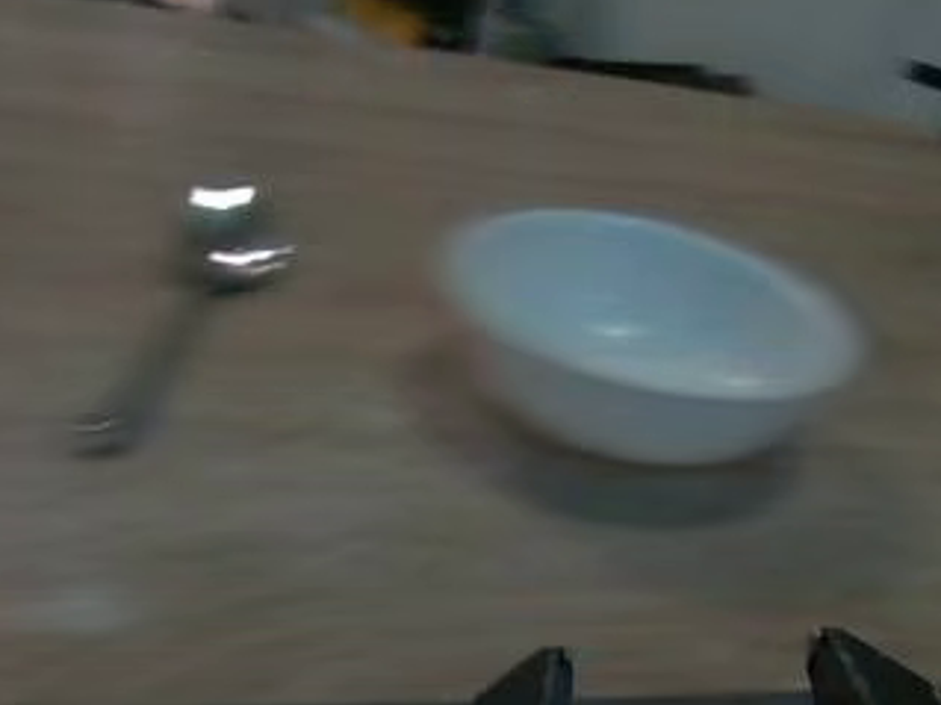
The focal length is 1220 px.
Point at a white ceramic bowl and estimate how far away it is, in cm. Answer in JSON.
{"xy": [650, 343], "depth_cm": 47.1}
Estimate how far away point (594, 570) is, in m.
0.359
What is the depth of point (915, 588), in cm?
39.1
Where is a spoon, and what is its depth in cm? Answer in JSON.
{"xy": [237, 255], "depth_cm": 46.5}
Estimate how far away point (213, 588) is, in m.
0.315
